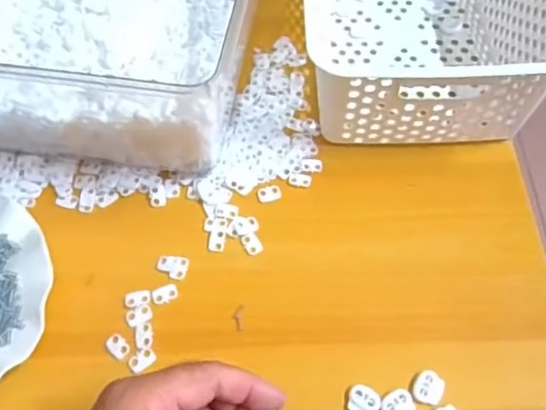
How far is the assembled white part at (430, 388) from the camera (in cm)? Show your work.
Endpoints: (428, 369), (428, 405)
True size ~ 2.5 cm
Size in the image = 405 - 369 = 36 px
Focal length ~ 590 px
Distance = focal length * true size / size in the image = 590 * 2.5 / 36 = 41.0 cm
